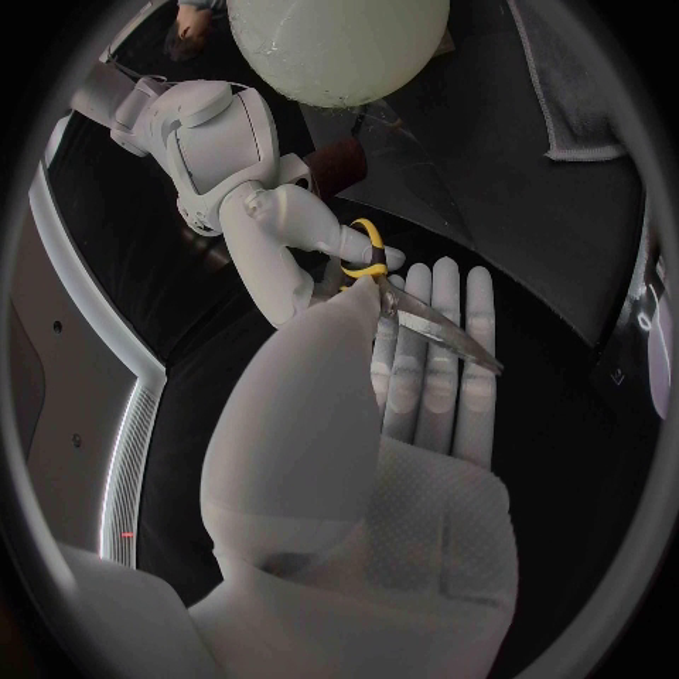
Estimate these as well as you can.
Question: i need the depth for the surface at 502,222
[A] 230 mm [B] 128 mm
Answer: [B] 128 mm

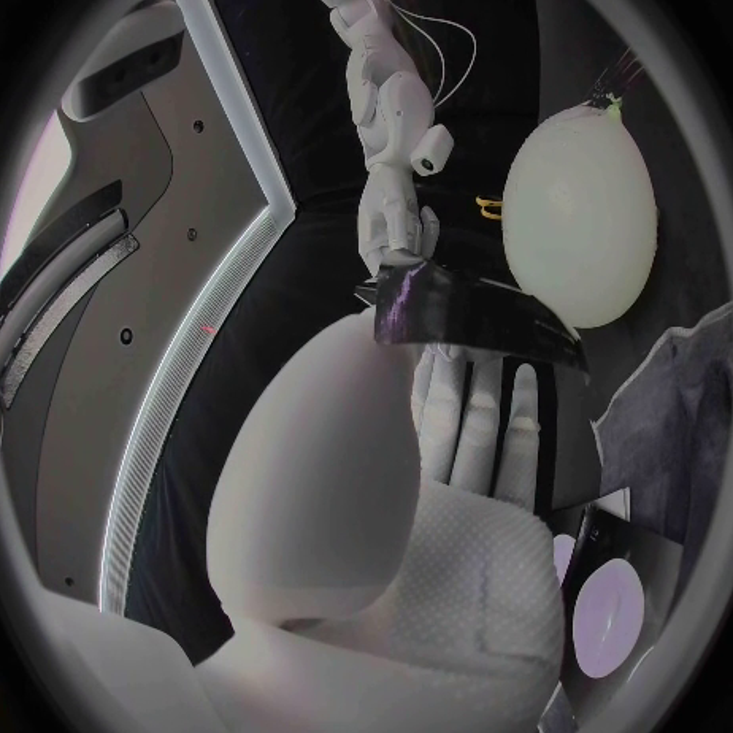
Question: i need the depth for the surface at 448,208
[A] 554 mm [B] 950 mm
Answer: [B] 950 mm

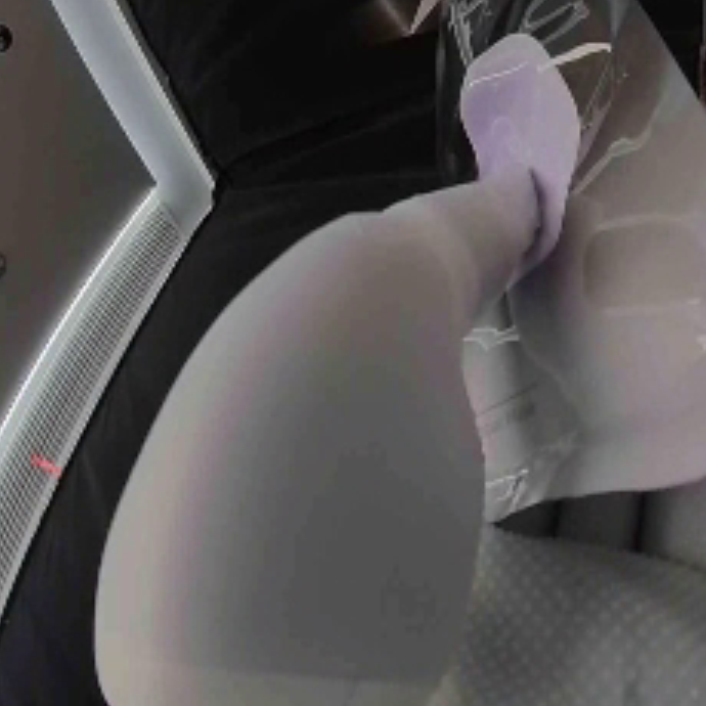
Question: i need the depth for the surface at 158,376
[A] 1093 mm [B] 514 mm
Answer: [A] 1093 mm

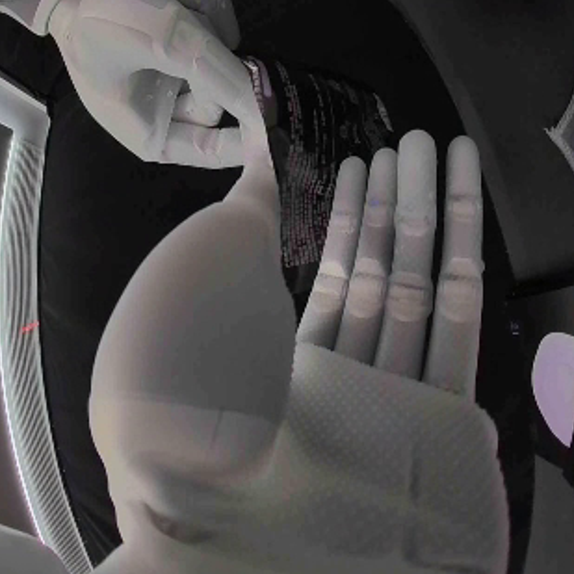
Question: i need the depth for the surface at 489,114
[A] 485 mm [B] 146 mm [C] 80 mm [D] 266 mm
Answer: [B] 146 mm

